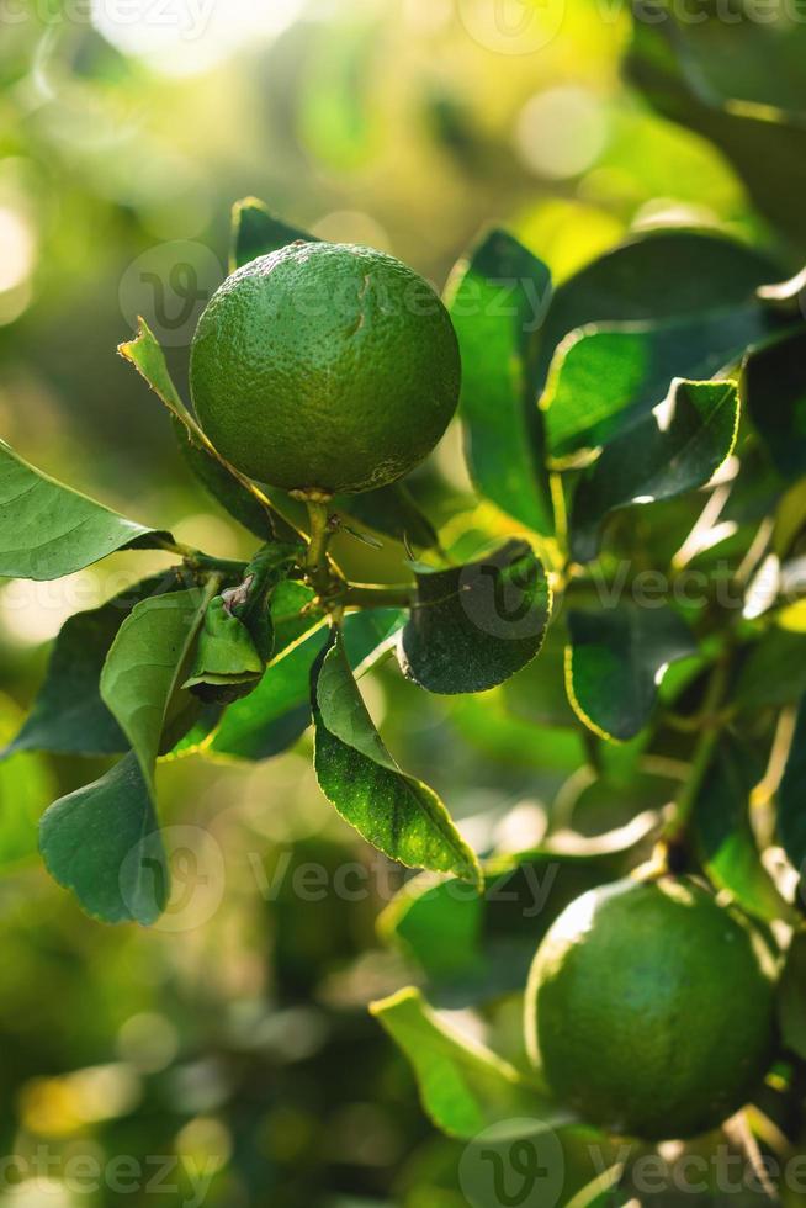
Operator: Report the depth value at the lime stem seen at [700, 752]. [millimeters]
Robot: Around 414 millimeters.
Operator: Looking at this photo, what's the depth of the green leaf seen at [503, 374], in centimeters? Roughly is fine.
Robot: Around 41 centimeters.
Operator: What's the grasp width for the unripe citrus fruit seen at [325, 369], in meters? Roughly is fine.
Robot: Around 0.05 meters.
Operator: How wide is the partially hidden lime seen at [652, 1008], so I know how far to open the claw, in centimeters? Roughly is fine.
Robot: Around 5 centimeters.
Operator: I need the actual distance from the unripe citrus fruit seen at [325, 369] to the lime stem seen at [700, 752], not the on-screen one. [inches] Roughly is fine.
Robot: Around 6 inches.
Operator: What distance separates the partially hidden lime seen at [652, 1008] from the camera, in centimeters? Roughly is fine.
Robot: Around 37 centimeters.
